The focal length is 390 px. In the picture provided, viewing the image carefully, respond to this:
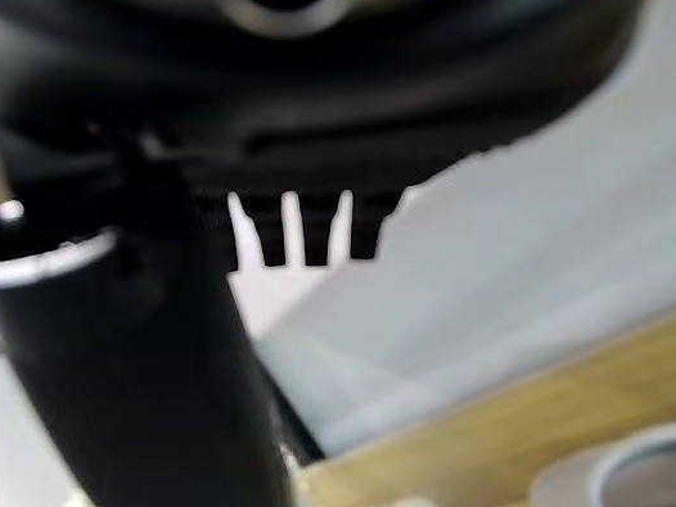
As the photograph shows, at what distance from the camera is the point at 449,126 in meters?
0.061

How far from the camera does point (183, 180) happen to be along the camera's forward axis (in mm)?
63

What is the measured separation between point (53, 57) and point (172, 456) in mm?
64

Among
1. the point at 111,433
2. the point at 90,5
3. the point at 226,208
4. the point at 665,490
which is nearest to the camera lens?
the point at 90,5

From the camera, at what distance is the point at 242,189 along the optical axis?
0.073 metres

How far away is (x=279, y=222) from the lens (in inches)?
4.55

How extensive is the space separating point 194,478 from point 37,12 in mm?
75

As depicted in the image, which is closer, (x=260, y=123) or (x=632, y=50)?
(x=260, y=123)

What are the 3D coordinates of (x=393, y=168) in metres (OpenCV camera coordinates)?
(0.010, -0.015, 0.071)

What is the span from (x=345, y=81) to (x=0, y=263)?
0.055 metres

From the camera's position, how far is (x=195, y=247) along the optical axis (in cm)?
6.3

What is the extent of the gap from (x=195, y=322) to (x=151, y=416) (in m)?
0.018

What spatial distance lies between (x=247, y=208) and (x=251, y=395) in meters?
0.050

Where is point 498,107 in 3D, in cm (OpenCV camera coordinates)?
(2.3, -2.1, 5.9)

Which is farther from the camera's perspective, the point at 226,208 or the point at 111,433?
the point at 226,208

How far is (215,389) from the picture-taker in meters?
0.067

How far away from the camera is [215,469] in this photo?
72 mm

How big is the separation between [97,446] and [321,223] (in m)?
0.078

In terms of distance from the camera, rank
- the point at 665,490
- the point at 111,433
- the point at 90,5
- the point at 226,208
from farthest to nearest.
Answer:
the point at 665,490
the point at 226,208
the point at 111,433
the point at 90,5

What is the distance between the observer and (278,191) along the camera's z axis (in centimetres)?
7.7

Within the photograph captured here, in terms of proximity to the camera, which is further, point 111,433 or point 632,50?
point 632,50

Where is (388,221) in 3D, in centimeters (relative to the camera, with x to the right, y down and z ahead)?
(4.8, -3.1, 37.4)

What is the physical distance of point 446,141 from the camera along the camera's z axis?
0.212ft
